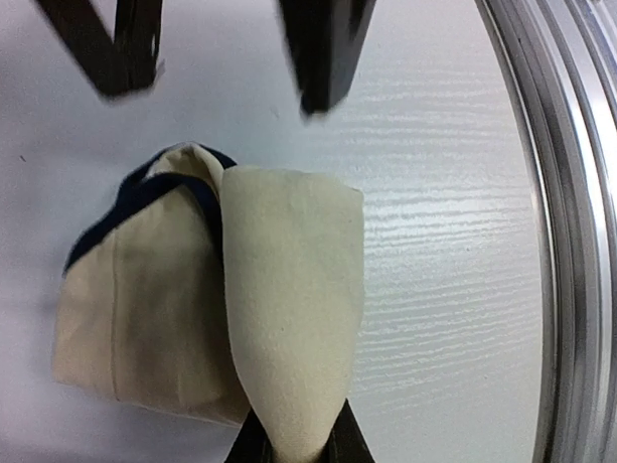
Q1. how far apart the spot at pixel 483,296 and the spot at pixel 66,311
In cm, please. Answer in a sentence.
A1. The 3D distance between the spot at pixel 483,296 and the spot at pixel 66,311 comes to 16 cm.

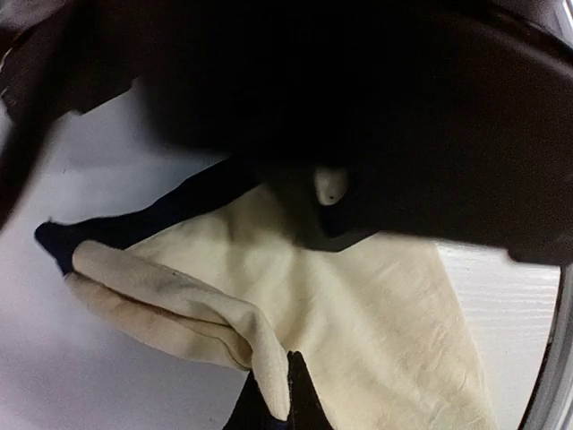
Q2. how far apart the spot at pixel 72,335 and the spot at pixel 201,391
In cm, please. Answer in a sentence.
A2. The 3D distance between the spot at pixel 72,335 and the spot at pixel 201,391 comes to 7 cm.

